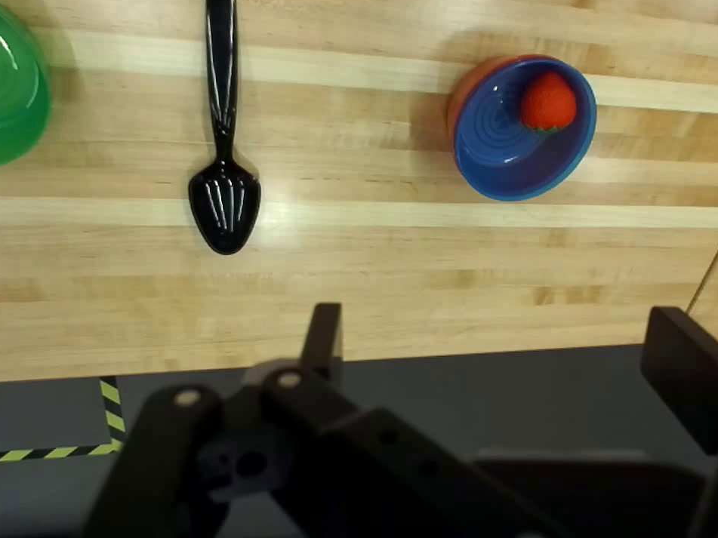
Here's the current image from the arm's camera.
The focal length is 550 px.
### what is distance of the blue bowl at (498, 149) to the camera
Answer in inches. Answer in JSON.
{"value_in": 19.4}

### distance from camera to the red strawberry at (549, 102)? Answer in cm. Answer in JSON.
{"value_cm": 43.4}

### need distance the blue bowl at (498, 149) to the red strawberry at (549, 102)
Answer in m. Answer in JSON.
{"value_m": 0.069}

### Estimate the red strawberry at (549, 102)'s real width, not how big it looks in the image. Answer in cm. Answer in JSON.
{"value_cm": 4.1}

